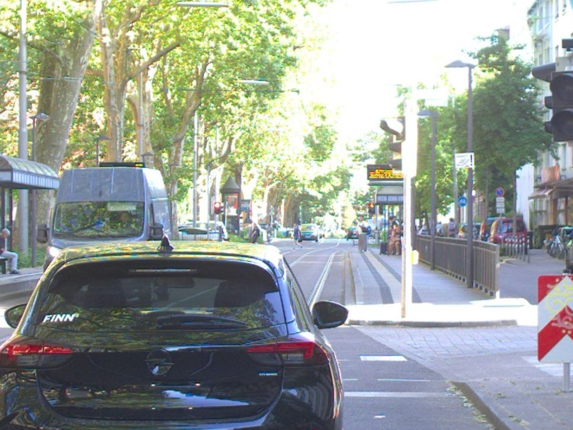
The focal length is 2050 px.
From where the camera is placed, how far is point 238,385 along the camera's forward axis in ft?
29.6

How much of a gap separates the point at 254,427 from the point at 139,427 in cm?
51

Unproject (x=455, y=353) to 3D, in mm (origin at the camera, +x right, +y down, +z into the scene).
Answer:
(2022, 1647, 24501)

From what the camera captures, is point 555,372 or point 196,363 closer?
point 196,363

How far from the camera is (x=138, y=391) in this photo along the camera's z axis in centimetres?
902

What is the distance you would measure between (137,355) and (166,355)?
0.13 meters

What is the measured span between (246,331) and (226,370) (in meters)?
0.23

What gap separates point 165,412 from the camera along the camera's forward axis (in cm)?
900

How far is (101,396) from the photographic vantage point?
8986mm

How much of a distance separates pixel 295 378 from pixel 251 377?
0.68 ft

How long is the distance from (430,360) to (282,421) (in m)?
14.6

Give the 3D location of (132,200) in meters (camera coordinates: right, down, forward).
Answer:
(-3.02, -0.27, 40.06)

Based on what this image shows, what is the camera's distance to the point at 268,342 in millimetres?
9032

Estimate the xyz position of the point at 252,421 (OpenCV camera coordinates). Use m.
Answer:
(-0.15, 0.90, 9.00)

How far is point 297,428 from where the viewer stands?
29.7 feet

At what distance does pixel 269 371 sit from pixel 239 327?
236mm

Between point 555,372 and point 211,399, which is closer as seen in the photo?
point 211,399

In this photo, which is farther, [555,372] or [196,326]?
[555,372]

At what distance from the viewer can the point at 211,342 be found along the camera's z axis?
9062 millimetres

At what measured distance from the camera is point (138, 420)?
901 cm

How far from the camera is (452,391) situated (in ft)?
62.8
